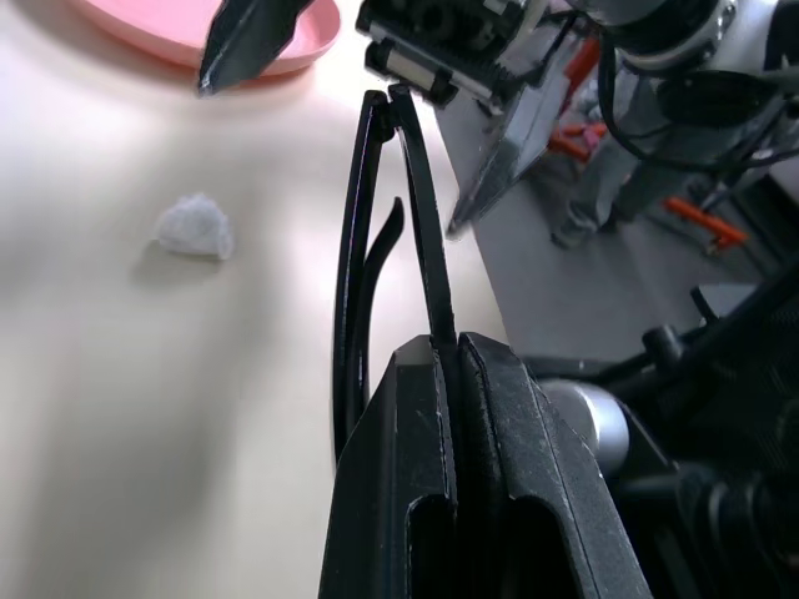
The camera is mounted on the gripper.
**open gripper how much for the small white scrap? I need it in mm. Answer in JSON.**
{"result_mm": 32}

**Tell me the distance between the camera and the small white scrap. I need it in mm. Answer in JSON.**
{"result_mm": 225}

